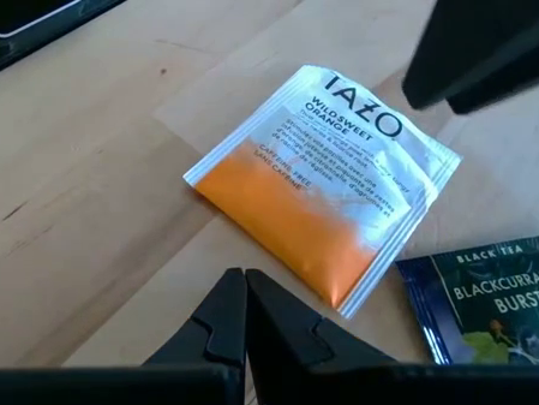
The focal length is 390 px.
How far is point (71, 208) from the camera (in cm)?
10.9
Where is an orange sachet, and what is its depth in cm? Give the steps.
Location: (325, 180)
Opposite edges: (255, 113), (405, 240)
Size in the image = √((405 − 255)² + (240 − 113)²) = 197 px
True size ≈ 6.1 cm
Depth = focal length × true size / size in the image = 390 × 6.1 / 197 = 12.1 cm
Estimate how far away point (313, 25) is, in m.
0.156
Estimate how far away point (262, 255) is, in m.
0.109
